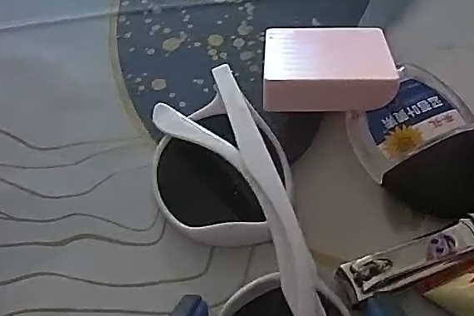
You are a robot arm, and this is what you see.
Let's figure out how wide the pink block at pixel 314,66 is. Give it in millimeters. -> 40 millimeters
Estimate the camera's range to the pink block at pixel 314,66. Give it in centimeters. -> 18.8 centimeters
